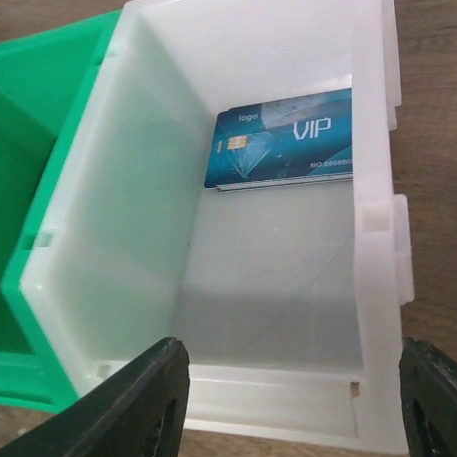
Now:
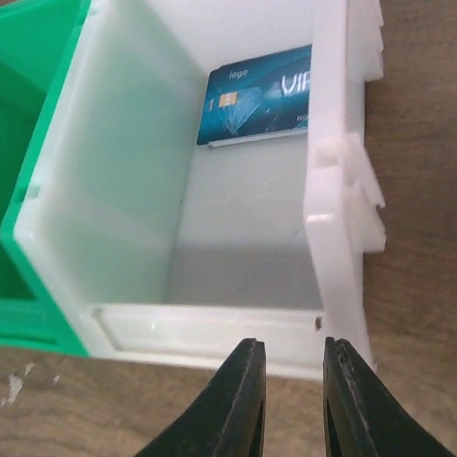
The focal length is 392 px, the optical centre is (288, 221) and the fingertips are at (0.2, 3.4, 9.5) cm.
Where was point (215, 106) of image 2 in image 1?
[224, 148]
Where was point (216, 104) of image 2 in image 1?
[225, 146]
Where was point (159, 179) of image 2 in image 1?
[164, 224]
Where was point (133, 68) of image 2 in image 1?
[147, 109]
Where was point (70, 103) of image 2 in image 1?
[86, 144]
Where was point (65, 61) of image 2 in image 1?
[80, 101]
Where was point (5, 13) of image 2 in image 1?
[11, 48]
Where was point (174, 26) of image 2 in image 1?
[186, 68]
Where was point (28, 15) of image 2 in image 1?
[37, 52]
